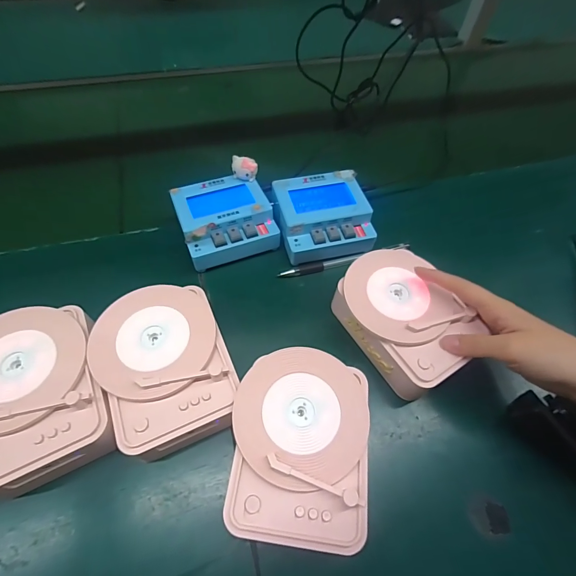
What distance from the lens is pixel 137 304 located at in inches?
11.70

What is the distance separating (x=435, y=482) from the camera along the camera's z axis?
27.8 centimetres

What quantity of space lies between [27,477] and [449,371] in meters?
0.331

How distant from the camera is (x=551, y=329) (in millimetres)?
260

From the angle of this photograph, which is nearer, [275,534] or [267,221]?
[275,534]

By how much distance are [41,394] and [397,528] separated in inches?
11.45

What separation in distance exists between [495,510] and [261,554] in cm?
18.5

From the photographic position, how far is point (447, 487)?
27.6 centimetres

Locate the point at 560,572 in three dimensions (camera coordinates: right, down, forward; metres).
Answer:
(0.199, 0.208, 0.246)

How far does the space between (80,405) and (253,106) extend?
0.619m

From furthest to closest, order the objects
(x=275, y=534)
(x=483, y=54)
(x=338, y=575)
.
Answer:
(x=483, y=54) > (x=338, y=575) > (x=275, y=534)

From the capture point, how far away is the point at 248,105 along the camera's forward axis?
67.0 cm

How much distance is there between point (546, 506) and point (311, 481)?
195 millimetres

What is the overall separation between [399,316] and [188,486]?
225mm

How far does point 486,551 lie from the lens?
0.253 meters

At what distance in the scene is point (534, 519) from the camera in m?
0.262

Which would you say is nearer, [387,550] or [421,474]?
[387,550]

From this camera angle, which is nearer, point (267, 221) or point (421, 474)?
point (421, 474)

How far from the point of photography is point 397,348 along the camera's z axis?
0.955ft

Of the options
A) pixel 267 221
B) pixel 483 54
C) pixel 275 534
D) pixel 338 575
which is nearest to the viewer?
pixel 275 534

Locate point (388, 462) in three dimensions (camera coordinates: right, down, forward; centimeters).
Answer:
(8.5, 14.7, 28.5)

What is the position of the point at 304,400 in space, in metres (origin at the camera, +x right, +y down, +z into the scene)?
(0.012, 0.087, 0.261)

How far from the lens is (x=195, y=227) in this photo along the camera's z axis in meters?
0.355
